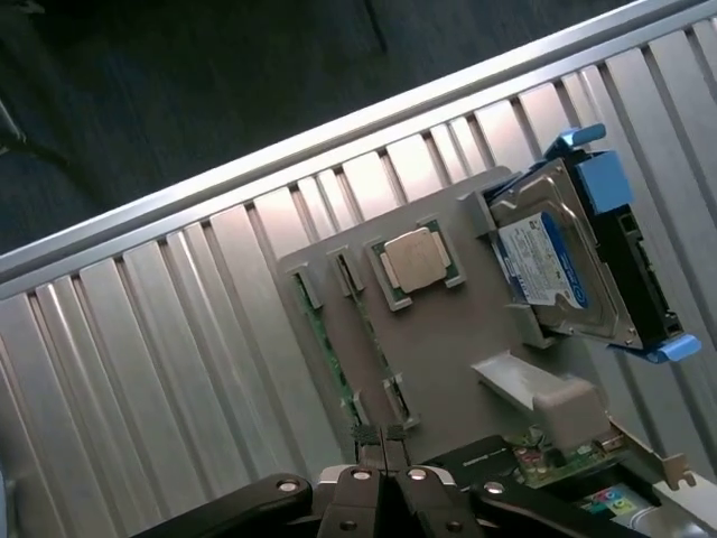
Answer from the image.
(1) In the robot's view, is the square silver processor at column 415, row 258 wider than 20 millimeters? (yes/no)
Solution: Yes.
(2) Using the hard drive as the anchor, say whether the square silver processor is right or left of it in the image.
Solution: left
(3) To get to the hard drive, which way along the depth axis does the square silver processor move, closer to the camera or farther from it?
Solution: closer
